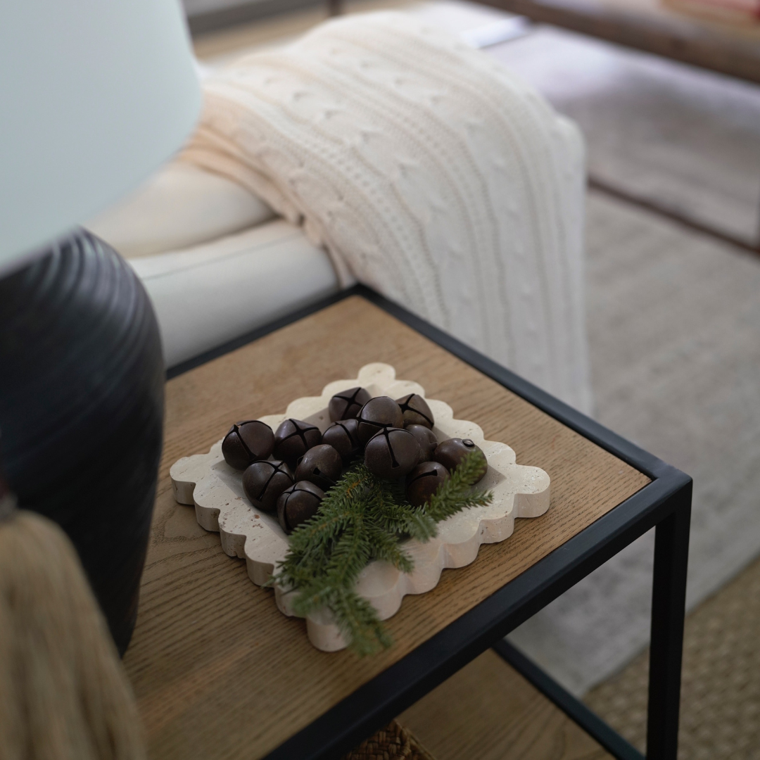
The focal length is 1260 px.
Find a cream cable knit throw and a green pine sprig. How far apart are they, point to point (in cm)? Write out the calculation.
Cream cable knit throw: at (419, 182), depth ~ 140.4 cm
Green pine sprig: at (366, 540), depth ~ 94.3 cm
Gap across the image ~ 34.4 cm
Depth gap = 140.4 - 94.3 = 46.1 cm
Straight-line distance = sqrt(gap across the image**2 + depth gap**2) = sqrt(34.4**2 + 46.1**2) = 57.5 cm
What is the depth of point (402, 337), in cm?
125.2
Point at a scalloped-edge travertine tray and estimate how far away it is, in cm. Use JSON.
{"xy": [377, 575], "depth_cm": 94.5}
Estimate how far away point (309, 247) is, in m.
1.403
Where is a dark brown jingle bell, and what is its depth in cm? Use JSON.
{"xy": [391, 453], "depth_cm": 97.4}
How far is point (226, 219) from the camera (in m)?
1.466
